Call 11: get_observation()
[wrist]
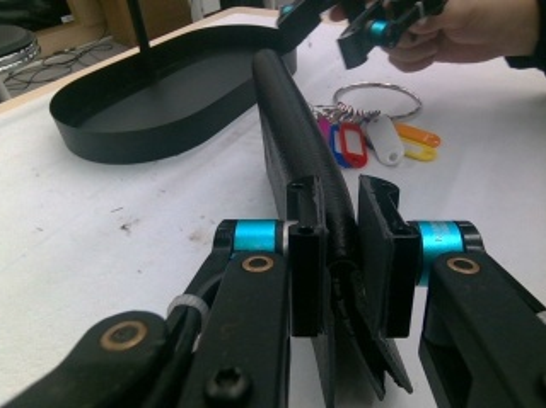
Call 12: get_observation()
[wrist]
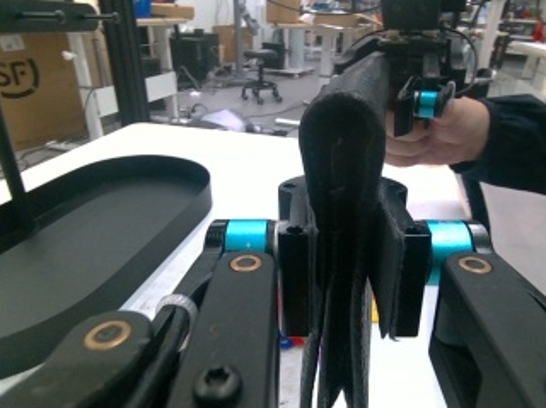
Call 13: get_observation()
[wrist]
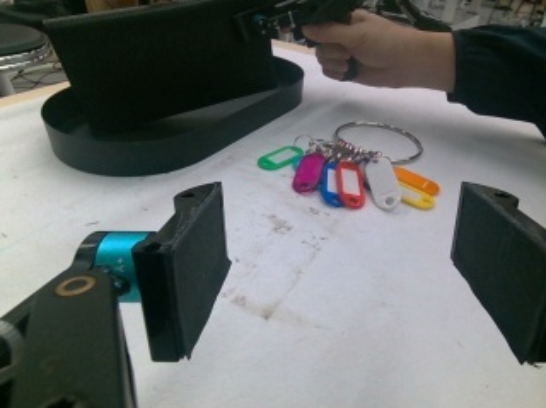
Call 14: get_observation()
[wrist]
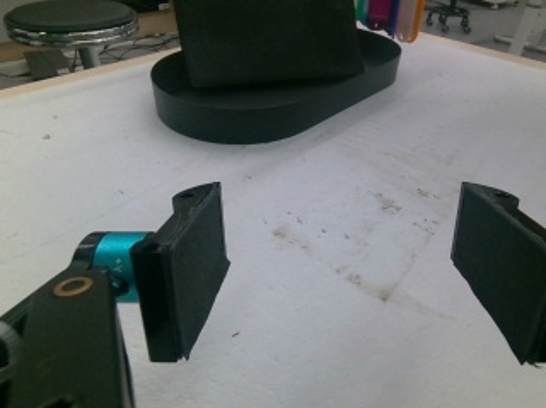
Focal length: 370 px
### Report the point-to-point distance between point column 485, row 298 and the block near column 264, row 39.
roughly 0.339 m

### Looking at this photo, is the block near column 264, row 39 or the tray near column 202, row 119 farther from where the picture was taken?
the block

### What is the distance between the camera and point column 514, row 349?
roughly 0.076 m

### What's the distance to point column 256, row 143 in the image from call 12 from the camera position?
roughly 0.604 m

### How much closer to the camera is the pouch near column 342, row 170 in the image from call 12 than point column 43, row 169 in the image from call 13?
0.224 m

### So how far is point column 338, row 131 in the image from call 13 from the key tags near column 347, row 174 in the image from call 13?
roughly 0.106 m

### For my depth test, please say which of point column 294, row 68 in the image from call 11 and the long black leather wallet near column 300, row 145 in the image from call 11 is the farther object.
point column 294, row 68 in the image from call 11

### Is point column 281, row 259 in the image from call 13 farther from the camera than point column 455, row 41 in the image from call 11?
no

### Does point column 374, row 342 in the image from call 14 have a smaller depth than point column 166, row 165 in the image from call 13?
yes

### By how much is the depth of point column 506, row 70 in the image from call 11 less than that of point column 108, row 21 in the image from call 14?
0.572 m

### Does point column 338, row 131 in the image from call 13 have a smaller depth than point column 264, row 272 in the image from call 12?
no

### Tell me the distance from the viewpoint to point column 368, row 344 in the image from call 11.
roughly 0.096 m

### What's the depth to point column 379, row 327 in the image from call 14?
roughly 0.165 m

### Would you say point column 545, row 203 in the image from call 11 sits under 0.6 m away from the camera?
yes

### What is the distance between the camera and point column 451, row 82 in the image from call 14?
roughly 0.413 m

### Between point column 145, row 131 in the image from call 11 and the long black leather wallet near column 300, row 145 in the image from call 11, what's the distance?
roughly 0.177 m

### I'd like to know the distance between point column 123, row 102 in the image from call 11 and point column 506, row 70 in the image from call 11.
roughly 0.445 m

